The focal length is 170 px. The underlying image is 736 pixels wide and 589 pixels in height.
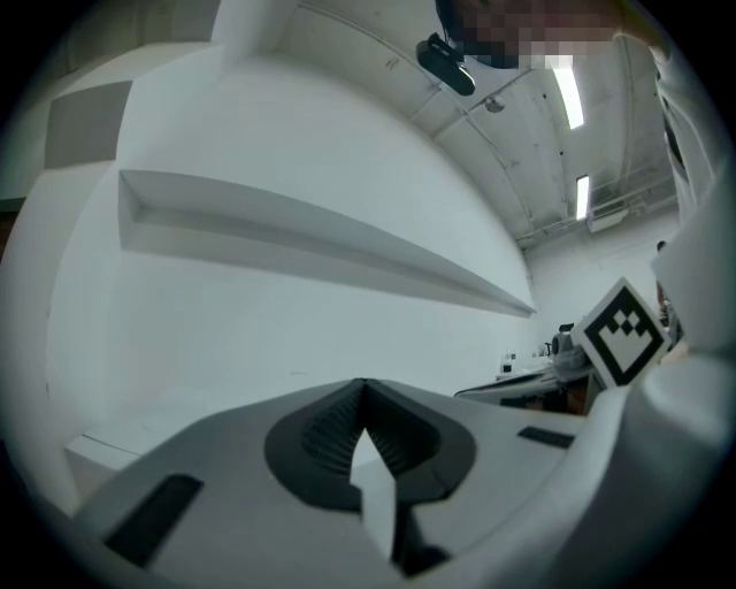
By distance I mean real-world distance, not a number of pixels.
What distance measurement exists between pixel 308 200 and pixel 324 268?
0.230 m

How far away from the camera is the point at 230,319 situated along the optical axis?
0.383 meters

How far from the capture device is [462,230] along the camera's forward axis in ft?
3.124

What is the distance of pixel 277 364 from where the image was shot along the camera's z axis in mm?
424

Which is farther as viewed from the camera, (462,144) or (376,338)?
(462,144)

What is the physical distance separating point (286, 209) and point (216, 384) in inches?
19.49

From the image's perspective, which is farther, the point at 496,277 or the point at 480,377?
the point at 496,277

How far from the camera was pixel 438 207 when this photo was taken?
0.832m

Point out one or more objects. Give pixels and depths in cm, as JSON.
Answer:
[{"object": "long shelf", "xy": [321, 236], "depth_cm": 56.7}]

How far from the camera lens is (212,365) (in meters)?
0.329

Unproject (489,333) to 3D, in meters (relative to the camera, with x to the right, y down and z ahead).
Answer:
(1.030, 0.326, 1.264)

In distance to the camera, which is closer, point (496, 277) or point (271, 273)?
point (271, 273)

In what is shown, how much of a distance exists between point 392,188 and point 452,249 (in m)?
0.412

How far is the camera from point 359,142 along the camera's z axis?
0.594m

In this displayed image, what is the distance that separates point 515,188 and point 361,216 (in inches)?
110.09

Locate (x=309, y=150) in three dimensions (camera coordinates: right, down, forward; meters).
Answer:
(-0.180, -0.458, 0.442)

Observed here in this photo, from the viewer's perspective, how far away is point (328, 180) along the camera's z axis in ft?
1.494

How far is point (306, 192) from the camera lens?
1.335ft
